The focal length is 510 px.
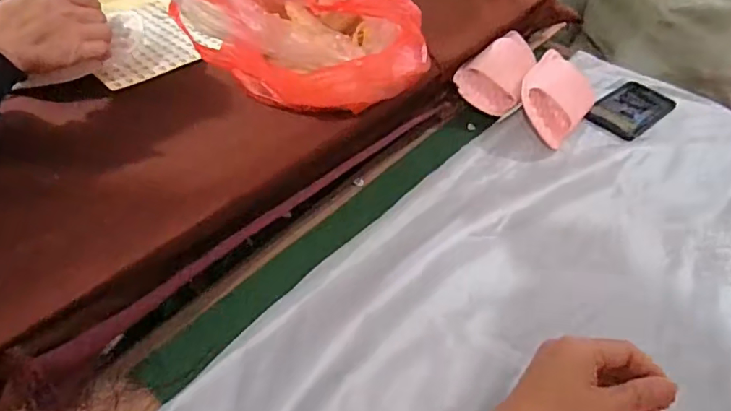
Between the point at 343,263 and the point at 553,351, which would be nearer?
the point at 553,351

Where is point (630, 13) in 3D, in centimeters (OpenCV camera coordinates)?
(83.5, -61.3, 167.3)

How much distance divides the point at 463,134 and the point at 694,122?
36.9cm

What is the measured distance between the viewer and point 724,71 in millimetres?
1647

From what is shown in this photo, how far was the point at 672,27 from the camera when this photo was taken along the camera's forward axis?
158.4 cm

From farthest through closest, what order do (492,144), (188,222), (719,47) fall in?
(719,47)
(492,144)
(188,222)

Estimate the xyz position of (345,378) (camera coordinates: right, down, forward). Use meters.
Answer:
(-0.018, 0.146, 0.441)

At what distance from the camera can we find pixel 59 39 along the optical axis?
45.3cm

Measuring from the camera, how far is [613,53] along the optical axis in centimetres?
173.1

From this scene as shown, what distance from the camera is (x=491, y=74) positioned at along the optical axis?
75.8 centimetres

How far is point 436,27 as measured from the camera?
2.810 feet

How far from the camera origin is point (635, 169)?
0.714 m

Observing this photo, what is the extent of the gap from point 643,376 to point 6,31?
0.577 m

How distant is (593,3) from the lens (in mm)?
1805

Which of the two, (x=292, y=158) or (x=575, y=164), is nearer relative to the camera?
(x=292, y=158)

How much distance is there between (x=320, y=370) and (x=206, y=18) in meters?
0.326

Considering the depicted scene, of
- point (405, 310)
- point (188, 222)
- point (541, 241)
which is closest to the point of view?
point (188, 222)

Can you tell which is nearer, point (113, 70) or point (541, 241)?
point (113, 70)

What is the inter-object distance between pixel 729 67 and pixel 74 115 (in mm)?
1848

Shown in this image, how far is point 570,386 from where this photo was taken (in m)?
0.374

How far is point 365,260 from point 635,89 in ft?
2.055

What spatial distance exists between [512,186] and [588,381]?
31.3 cm

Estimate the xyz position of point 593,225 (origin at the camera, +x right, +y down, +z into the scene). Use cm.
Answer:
(26.9, 2.2, 63.6)
